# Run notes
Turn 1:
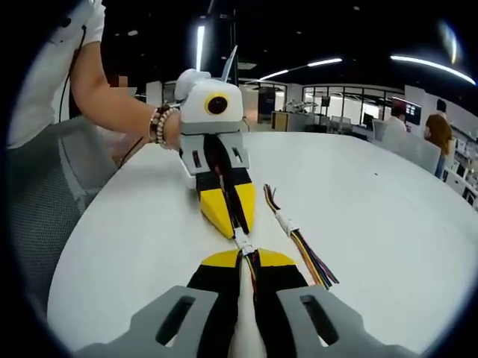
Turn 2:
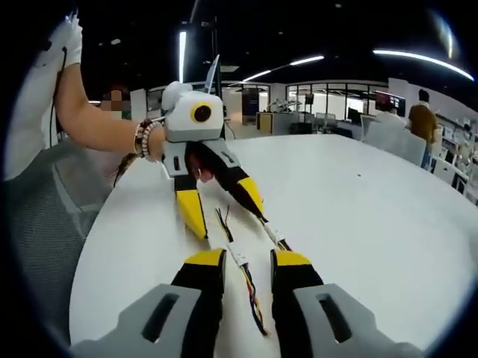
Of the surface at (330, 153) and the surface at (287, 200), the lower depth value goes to the surface at (287, 200).
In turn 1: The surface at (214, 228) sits 0.156 meters from the camera.
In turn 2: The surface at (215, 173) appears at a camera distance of 0.209 meters.
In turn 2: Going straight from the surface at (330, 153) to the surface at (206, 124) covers 0.479 meters.
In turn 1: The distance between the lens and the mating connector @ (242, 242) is 0.134 meters.
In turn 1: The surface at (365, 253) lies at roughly 0.113 meters from the camera.
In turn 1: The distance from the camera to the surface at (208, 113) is 0.162 meters.
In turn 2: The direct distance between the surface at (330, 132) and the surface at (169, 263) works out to 5.457 meters.
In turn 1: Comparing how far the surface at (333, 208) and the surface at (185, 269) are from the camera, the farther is the surface at (333, 208).
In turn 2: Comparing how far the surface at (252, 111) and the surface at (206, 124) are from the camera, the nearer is the surface at (206, 124).
